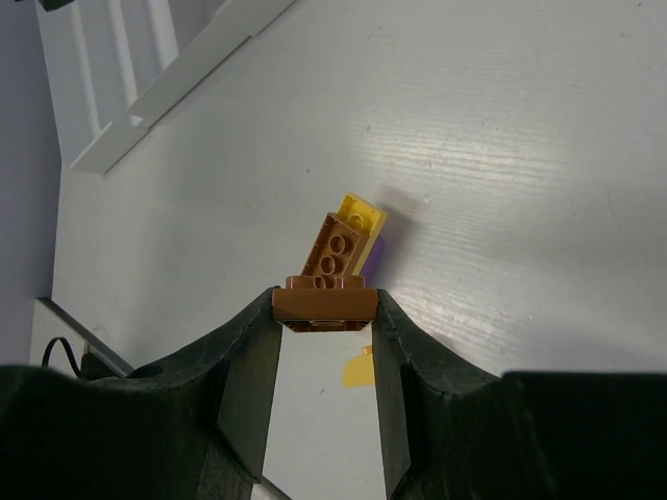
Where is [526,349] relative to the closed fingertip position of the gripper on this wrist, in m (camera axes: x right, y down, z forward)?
(0.113, 0.040, 0.086)

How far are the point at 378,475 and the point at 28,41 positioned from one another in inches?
28.87

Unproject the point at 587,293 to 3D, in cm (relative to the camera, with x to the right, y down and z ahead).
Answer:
(13.1, 2.4, 21.7)

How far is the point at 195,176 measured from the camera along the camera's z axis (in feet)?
1.37

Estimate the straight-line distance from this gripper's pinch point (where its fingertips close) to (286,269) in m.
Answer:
0.20

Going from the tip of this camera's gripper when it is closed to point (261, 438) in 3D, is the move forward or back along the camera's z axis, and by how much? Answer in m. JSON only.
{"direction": "back", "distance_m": 0.037}

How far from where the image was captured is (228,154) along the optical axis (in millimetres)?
386

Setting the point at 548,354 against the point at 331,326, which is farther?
the point at 548,354

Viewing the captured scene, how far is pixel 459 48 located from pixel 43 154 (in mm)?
664

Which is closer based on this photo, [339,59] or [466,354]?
[466,354]

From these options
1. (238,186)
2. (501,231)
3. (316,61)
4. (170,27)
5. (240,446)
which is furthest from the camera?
(170,27)

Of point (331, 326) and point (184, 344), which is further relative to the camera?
point (184, 344)

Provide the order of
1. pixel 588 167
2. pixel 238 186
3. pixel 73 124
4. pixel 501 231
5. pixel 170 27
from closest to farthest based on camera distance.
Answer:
pixel 588 167 → pixel 501 231 → pixel 238 186 → pixel 170 27 → pixel 73 124

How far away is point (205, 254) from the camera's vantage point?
1.351ft

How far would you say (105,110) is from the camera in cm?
46.9

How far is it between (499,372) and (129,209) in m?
0.46

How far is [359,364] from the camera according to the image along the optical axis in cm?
26.9

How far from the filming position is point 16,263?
647 mm

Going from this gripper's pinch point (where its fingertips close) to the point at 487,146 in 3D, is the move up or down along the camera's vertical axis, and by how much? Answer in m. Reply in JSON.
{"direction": "up", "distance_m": 0.080}

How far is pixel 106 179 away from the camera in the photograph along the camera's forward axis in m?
0.53

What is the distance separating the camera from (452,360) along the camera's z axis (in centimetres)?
8.3

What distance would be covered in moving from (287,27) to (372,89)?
0.353ft

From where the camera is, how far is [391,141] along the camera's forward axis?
284 mm

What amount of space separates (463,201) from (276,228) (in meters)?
0.16

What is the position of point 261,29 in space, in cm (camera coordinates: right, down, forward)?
(-7.0, -19.0, 35.2)

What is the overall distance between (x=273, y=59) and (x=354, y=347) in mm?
249

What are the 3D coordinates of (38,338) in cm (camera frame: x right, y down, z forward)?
(-50.6, 15.0, 67.4)
